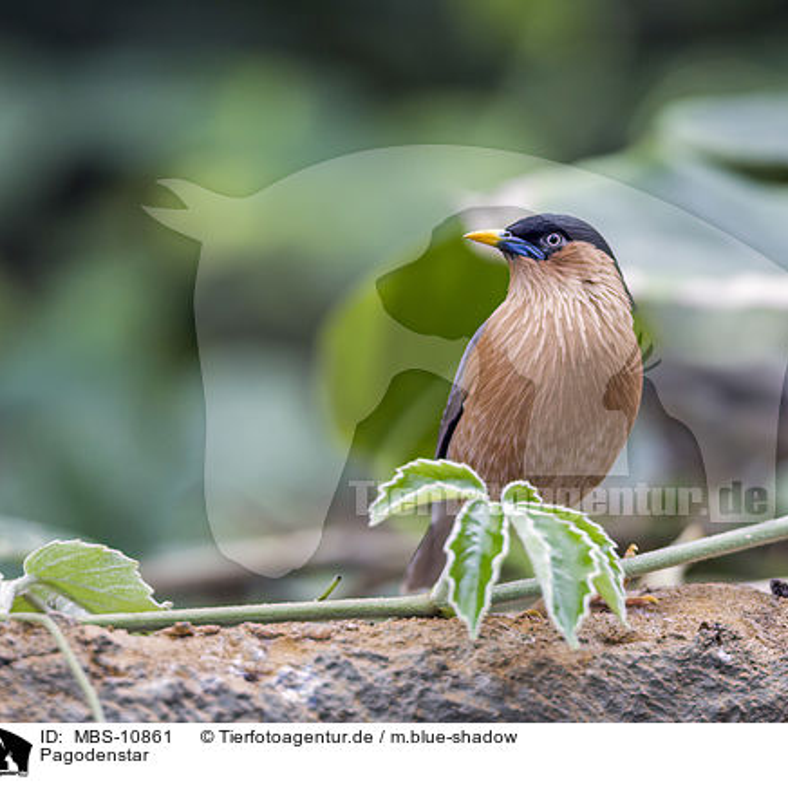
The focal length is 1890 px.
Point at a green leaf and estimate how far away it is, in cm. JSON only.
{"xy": [89, 577], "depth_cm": 62.8}
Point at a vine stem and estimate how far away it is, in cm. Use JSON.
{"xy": [62, 649], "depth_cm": 57.4}
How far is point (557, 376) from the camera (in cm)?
63.0
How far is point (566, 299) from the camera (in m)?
0.64
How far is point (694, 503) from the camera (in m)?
0.70
